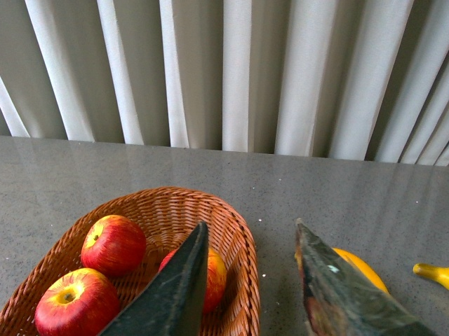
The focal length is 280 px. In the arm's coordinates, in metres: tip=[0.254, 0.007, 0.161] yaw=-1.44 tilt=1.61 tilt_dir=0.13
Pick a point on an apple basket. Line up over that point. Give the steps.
Apple basket: pixel (242, 239)
Going straight down, the gripper lands: below the picture
Gap right in the picture: about 0.021 m
Gap up in the picture: about 0.179 m
Picture right, in the arm's axes = (cos(yaw), sin(yaw)) = (cos(-1.44), sin(-1.44)) = (0.130, -0.991)
Picture up, in the arm's axes = (-sin(yaw), cos(yaw)) = (0.991, 0.130)
Move = gap right * picture right + gap up * picture up = 0.021 * (0.130, -0.991) + 0.179 * (0.991, 0.130) = (0.180, 0.002) m
Goal = tip + move = (0.254, 0.007) + (0.180, 0.002) = (0.434, 0.009) m
Distance to move = sqrt(0.180^2 + 0.002^2) = 0.180 m
Lined up already (within 0.02 m)? 0.180 >= 0.02, so no
